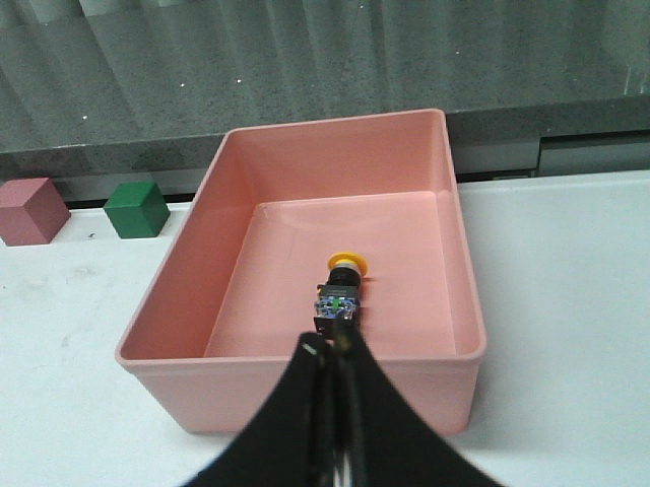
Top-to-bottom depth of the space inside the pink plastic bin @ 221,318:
98mm
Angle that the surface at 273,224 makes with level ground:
1°
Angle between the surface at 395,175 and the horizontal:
90°
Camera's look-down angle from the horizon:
40°
